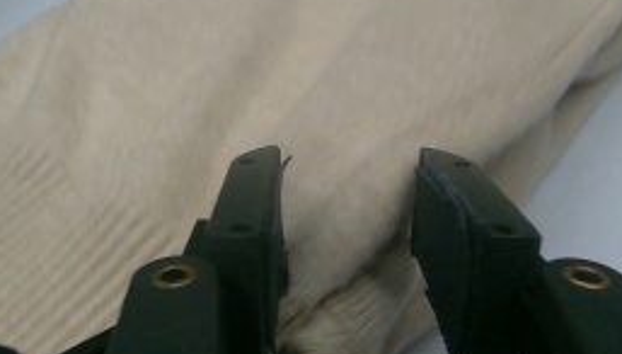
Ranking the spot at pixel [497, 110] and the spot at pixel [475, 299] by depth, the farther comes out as the spot at pixel [497, 110].
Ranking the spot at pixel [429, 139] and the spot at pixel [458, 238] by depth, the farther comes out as the spot at pixel [429, 139].
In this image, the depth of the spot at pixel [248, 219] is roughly 80 mm.
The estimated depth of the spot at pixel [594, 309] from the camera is 65 mm.
